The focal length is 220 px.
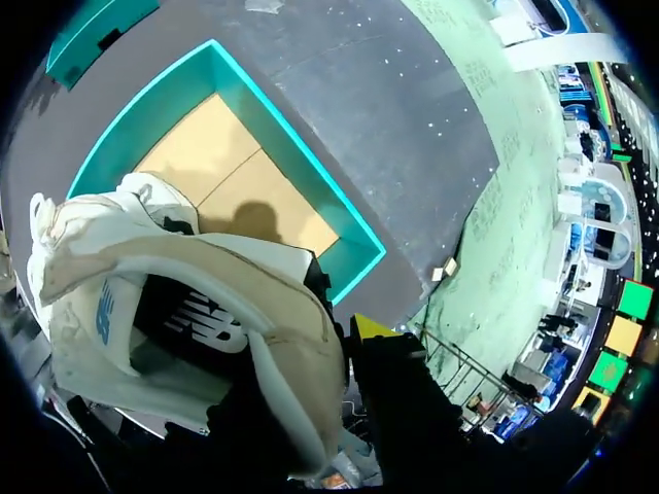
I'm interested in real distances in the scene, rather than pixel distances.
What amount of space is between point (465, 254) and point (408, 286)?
1553 mm

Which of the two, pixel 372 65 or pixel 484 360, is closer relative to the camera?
pixel 372 65

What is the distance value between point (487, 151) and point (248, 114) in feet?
7.50

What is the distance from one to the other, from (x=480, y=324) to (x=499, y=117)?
8.261ft

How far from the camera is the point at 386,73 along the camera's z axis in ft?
3.84

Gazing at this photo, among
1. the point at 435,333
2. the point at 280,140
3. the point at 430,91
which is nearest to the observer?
the point at 280,140

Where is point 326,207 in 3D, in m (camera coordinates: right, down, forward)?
(-0.011, -0.042, 0.308)

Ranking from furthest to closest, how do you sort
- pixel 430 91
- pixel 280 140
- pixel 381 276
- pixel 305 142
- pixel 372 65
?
1. pixel 430 91
2. pixel 372 65
3. pixel 381 276
4. pixel 305 142
5. pixel 280 140

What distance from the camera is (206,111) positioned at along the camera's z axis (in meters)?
0.28

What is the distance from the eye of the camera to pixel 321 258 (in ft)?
1.24

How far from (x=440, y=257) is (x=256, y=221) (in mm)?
1582

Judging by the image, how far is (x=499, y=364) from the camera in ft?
9.62

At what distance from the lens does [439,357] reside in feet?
6.04

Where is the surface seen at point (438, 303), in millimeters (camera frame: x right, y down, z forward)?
(878, 559, 1642)

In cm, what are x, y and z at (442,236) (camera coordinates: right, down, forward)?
(83.6, -0.7, 155.1)

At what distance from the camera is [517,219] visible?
2081 millimetres

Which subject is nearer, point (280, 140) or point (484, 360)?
point (280, 140)

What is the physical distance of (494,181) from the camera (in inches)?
69.24

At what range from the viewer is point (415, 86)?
127.2cm

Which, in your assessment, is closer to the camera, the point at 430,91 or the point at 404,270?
the point at 404,270

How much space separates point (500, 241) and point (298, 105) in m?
2.40

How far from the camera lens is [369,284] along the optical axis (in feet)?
1.47

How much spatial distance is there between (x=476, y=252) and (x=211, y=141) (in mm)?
2144
